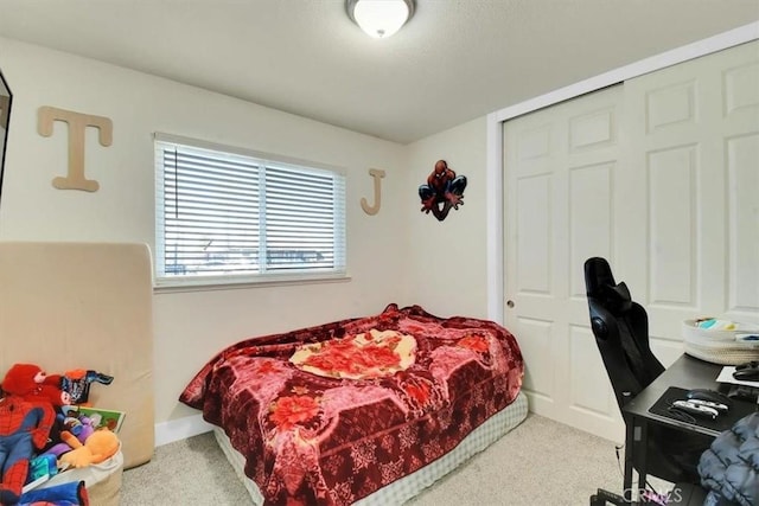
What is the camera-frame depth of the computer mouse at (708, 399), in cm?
108.9
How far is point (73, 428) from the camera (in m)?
1.641
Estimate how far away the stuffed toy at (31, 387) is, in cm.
172.5
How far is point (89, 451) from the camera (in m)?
1.563
